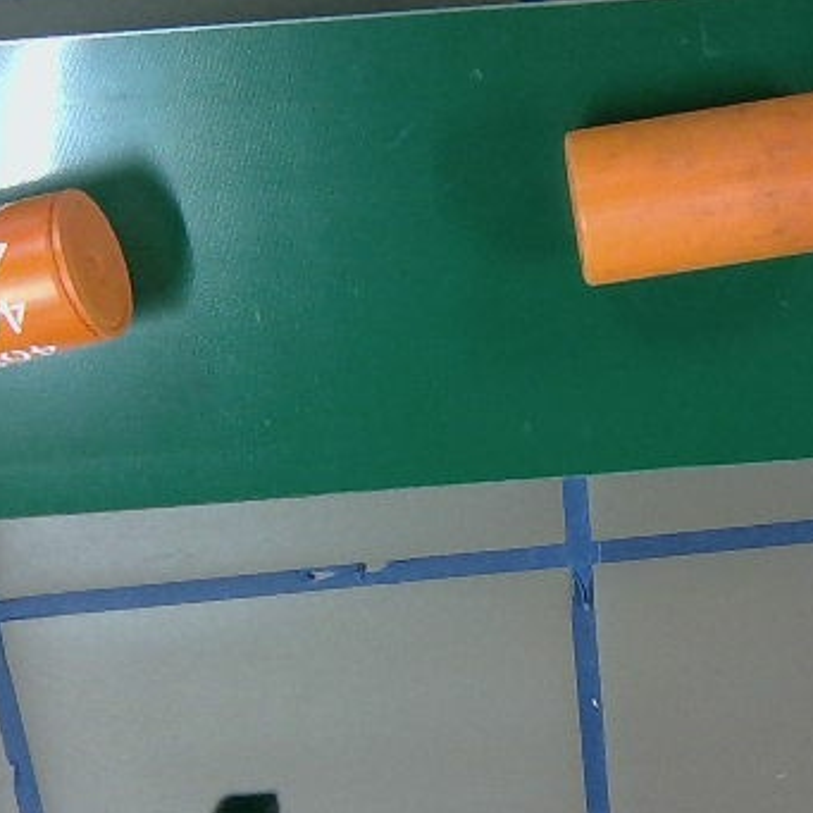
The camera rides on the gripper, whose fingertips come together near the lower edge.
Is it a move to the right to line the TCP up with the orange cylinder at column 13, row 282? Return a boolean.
False

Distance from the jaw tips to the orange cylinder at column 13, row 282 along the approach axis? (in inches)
6.5 inches.

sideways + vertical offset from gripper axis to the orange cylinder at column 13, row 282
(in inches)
Left: 6.3 inches and up: 3.0 inches.

